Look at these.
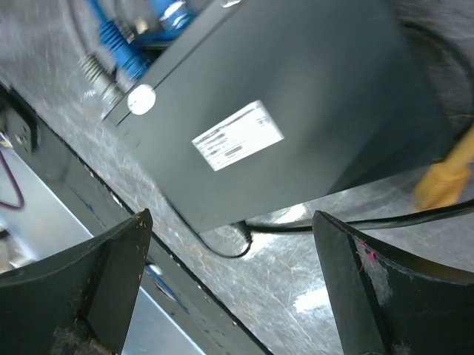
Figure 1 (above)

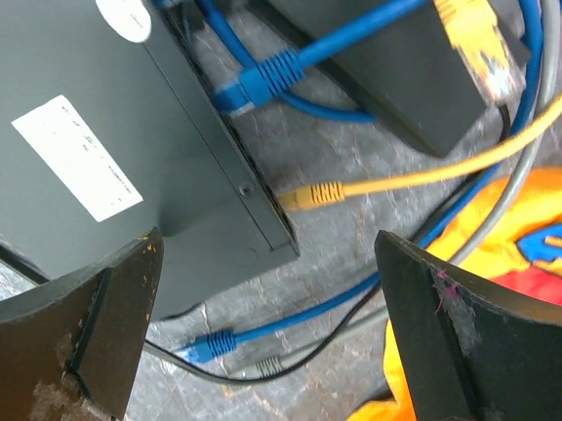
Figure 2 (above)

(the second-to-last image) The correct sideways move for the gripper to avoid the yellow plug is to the left.
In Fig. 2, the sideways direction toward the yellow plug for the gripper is right.
